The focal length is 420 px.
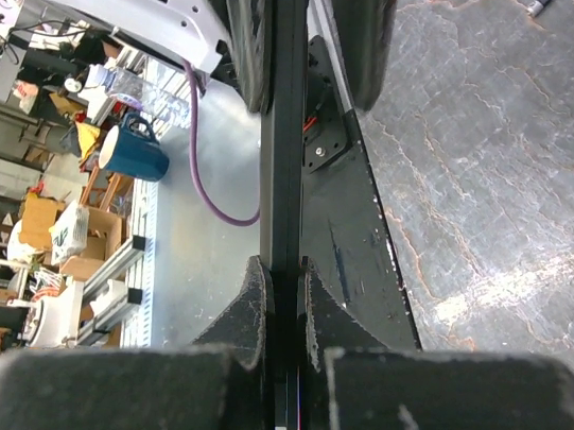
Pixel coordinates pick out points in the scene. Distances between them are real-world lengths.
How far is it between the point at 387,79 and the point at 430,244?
0.194 m

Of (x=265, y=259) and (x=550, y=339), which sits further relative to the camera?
(x=550, y=339)

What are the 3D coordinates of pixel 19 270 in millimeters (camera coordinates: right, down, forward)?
(-2140, 442, 3323)

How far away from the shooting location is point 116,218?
2.692 m

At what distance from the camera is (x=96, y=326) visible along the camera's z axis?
0.809 metres

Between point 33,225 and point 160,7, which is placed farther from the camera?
point 33,225

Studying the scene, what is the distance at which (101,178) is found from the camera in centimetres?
324.3

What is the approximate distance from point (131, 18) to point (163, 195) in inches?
17.83

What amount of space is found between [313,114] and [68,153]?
14.252ft

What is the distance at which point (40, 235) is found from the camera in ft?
10.010

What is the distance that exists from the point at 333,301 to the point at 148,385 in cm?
7.3

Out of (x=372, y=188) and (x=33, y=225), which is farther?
(x=33, y=225)

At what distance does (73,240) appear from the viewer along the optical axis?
2285 millimetres

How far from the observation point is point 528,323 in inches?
10.85

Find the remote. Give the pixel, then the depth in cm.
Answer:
(283,171), 11.9 cm

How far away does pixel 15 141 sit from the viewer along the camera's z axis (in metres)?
4.240

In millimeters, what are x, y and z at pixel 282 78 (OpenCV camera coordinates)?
(-1, -38, 115)

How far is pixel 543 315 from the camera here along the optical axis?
270mm
